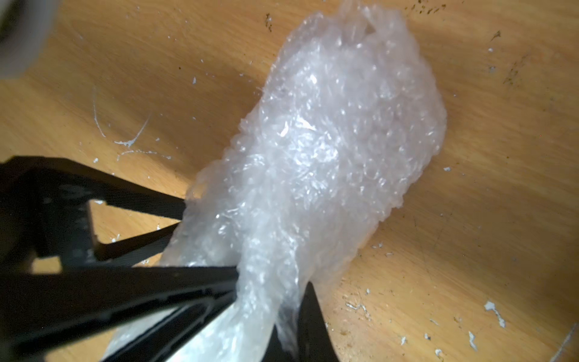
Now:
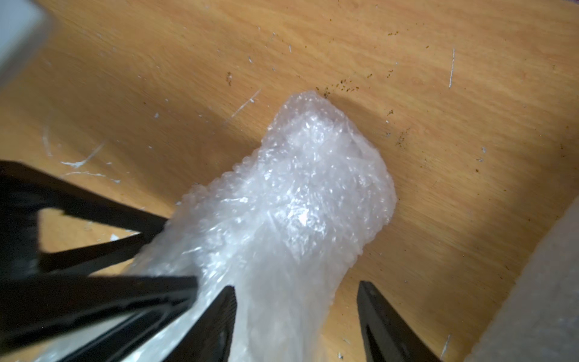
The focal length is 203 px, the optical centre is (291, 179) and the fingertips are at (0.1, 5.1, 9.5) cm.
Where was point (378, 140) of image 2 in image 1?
[477, 79]
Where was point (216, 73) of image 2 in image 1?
[253, 17]
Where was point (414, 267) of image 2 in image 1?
[526, 242]
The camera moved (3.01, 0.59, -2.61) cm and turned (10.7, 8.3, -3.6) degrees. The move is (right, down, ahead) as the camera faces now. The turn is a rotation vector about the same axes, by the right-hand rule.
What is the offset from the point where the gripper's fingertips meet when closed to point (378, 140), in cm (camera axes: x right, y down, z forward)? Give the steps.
Match in image 1: (477, 79)
Lens distortion: small
Without the rotation = (477, 79) rotated by (-10.7, -8.3, 3.6) degrees = (424, 139)
Parallax in x = 424 − 378 = 46 px
Pixels from centre = 424 − 291 = 133 px
Depth = (focal length × move right − pixels from centre × move ahead) / parallax = (203 × 3.01 − 133 × (-2.61)) / 46 = (611.03 − (-347.13)) / 46 = 958.16 / 46 = 20.8 cm
Right of the camera ≈ 8.9 cm
Down from the camera ≈ -3.8 cm
Offset = (right, down, depth) − fingertips = (8.9, -3.8, 20.8) − (0.1, 5.1, 9.5) = (8.8, -8.9, 11.3) cm
Would the fingertips close on that exact spot? no
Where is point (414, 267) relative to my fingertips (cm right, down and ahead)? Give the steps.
Match in image 1: (526, 242)
Lens distortion: small
Without the rotation = (526, 242) rotated by (-10.7, -8.3, 3.6) degrees = (476, 287)
Parallax in x = 476 − 414 = 62 px
Pixels from centre = 476 − 291 = 185 px
Depth = (focal length × move right − pixels from centre × move ahead) / parallax = (203 × 3.01 − 185 × (-2.61)) / 62 = (611.03 − (-482.85)) / 62 = 1093.88 / 62 = 17.6 cm
Right of the camera ≈ 10.6 cm
Down from the camera ≈ 7.1 cm
Offset = (right, down, depth) − fingertips = (10.6, 7.1, 17.6) − (0.1, 5.1, 9.5) = (10.5, 2.0, 8.1) cm
Would the fingertips close on that exact spot? no
